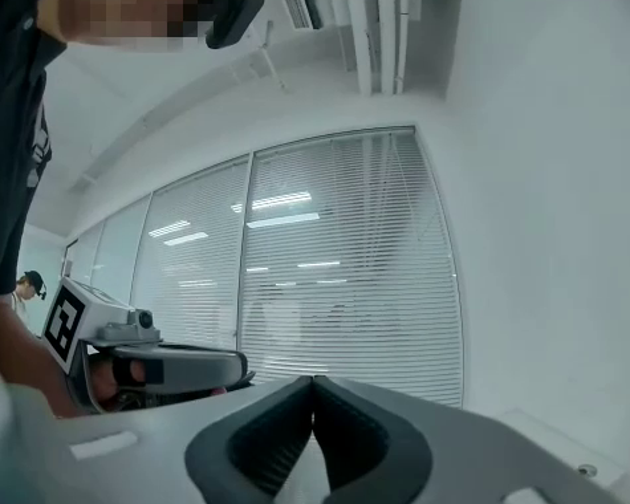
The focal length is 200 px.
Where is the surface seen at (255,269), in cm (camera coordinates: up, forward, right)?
(-9.9, 111.1, -34.0)

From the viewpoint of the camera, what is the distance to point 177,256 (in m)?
1.321

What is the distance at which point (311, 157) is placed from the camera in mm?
1307

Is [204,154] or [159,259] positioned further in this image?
[204,154]

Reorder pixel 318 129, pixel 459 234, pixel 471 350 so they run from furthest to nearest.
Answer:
pixel 318 129
pixel 459 234
pixel 471 350

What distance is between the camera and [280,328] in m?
0.965

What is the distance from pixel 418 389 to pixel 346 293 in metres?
0.565

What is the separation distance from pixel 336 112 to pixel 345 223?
0.986 meters

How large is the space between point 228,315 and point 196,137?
1910 millimetres

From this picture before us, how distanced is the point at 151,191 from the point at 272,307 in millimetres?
1871

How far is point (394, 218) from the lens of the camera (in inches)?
40.22

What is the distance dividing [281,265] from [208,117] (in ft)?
6.805

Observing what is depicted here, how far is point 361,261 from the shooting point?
98.5 cm

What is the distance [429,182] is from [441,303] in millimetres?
677

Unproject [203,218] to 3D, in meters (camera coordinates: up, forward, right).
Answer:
(0.263, 1.369, -0.817)

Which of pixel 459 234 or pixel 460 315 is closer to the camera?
pixel 460 315

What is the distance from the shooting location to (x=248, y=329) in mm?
1001

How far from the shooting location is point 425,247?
0.934m

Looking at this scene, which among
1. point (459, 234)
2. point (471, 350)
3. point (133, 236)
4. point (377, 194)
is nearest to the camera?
point (471, 350)

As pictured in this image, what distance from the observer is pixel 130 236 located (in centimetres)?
163.2

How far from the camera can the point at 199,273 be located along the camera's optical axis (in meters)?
1.207

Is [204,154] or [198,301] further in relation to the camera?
[204,154]

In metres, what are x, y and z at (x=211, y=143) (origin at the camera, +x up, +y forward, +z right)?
(1.037, 1.676, -0.960)
